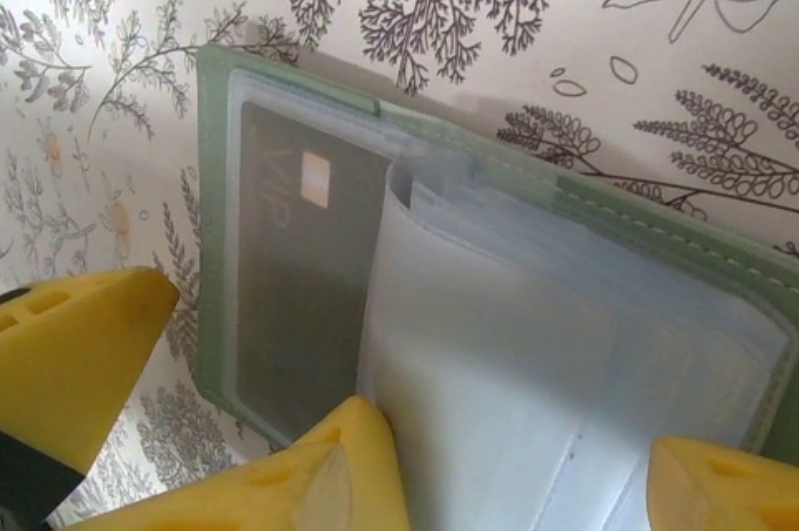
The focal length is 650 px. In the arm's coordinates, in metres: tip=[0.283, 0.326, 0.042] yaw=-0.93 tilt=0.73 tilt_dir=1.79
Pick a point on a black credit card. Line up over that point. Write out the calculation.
Black credit card: at (311, 185)
Going straight down, the gripper lands at: (563, 425)
Gap right in the image ≈ -0.066 m
Gap up in the image ≈ 0.035 m
Image right, in the arm's axes = (cos(yaw), sin(yaw)) = (cos(-0.93), sin(-0.93)) = (0.598, -0.802)
Image up, in the arm's axes = (-sin(yaw), cos(yaw)) = (0.802, 0.598)
Move = gap right × image right + gap up × image up = -0.066 × (0.598, -0.802) + 0.035 × (0.802, 0.598) = (-0.011, 0.074) m
New position = tip + move = (0.283, 0.326) + (-0.011, 0.074) = (0.272, 0.400) m
Distance to move = √((-0.011)² + 0.074²) = 0.075 m
Lined up already (within 0.02 m)? 0.075 ≥ 0.02, so no
